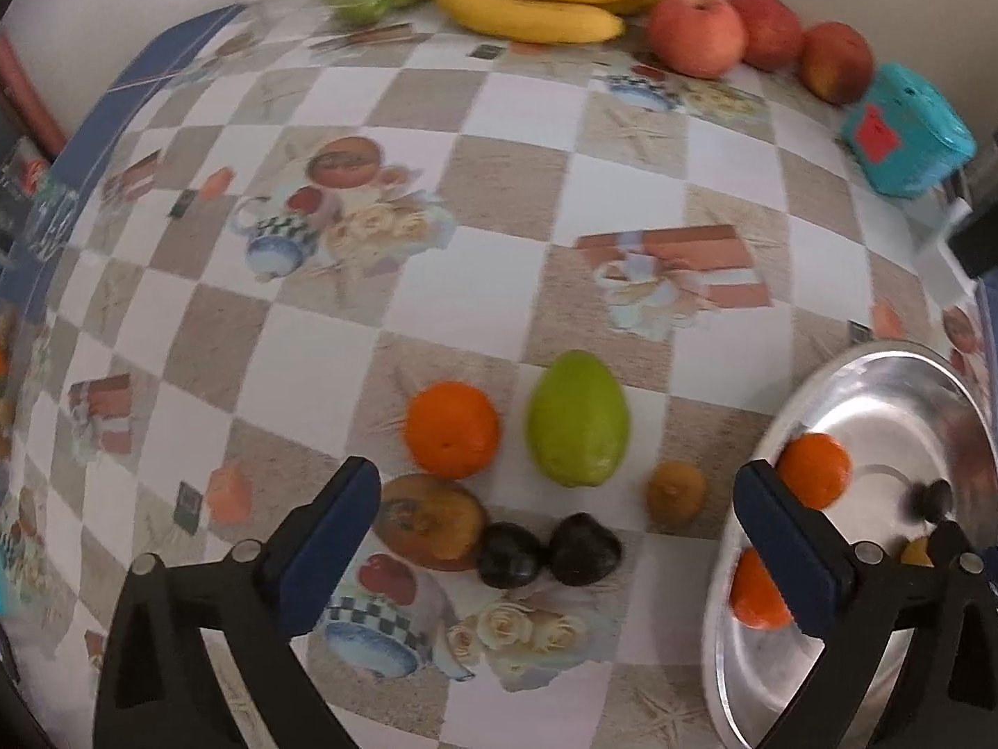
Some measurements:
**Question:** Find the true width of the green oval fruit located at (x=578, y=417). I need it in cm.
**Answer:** 3.7 cm

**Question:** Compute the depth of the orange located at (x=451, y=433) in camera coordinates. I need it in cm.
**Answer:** Depth: 14.5 cm.

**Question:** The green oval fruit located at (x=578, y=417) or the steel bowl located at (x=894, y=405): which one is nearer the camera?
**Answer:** Closer: the green oval fruit

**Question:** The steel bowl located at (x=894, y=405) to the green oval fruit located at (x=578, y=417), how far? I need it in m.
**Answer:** Straight line: 0.189 m.

